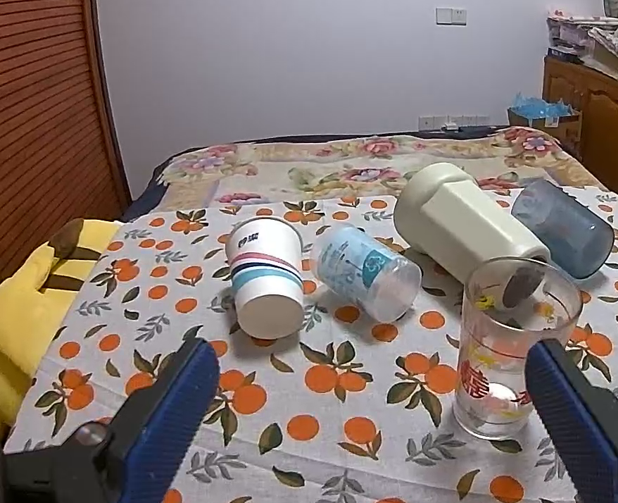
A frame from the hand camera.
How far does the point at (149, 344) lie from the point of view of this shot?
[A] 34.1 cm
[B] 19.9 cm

A

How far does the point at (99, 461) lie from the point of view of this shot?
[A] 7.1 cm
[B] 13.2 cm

A

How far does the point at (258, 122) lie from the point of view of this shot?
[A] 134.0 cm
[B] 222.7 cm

B

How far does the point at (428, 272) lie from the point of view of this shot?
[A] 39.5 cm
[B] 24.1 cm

A

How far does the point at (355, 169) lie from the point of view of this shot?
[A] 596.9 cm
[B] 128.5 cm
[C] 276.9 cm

B

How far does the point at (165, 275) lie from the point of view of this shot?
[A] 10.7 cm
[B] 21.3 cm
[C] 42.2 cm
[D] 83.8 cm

C

